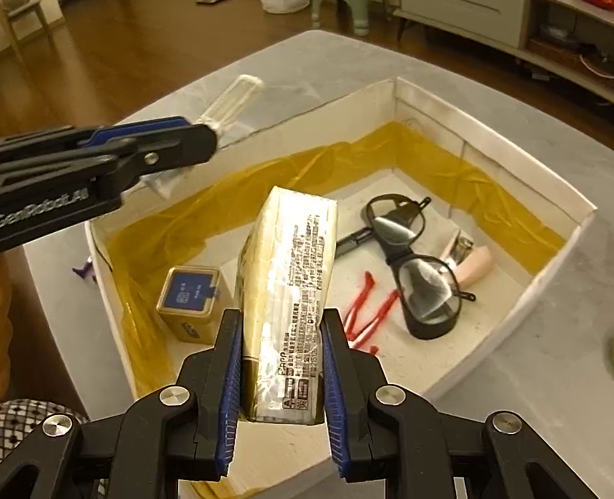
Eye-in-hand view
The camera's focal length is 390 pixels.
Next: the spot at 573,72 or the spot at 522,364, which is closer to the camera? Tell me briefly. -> The spot at 522,364 is in front.
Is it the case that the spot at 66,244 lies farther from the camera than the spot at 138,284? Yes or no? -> Yes.
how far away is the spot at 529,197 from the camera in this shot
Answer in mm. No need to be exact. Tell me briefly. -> Estimated at 271 mm.
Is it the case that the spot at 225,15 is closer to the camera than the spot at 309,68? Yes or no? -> No.
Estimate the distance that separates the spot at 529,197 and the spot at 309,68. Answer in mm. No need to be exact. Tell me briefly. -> Estimated: 476 mm.
